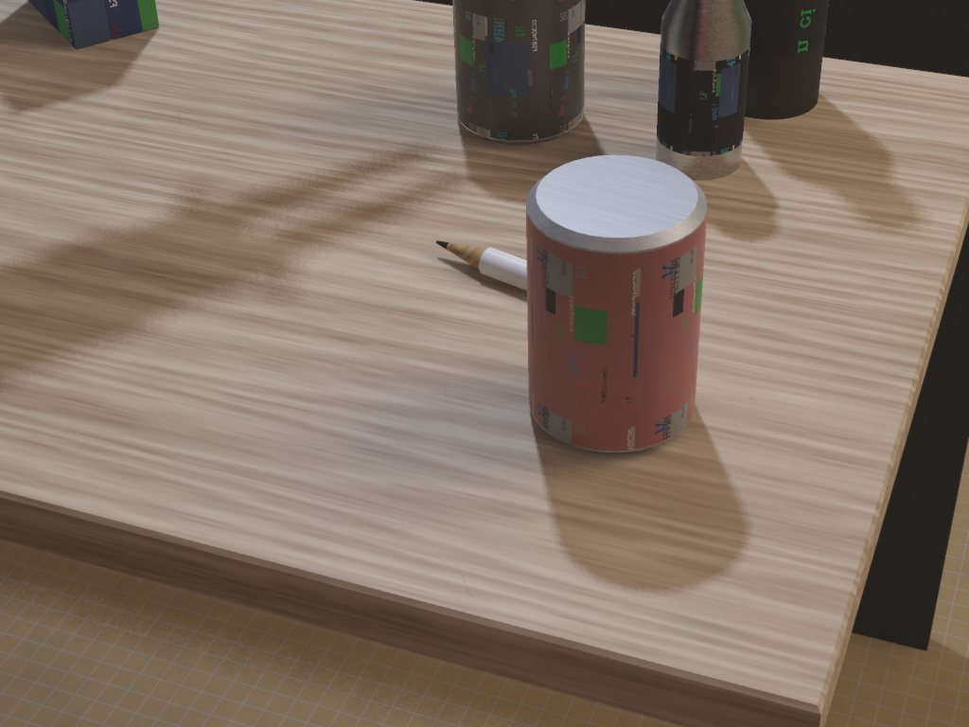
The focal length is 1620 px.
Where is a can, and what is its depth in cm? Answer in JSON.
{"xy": [614, 301], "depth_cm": 64.8}
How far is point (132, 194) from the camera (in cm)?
89.0
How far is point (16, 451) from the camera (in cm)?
71.3
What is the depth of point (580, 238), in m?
0.638
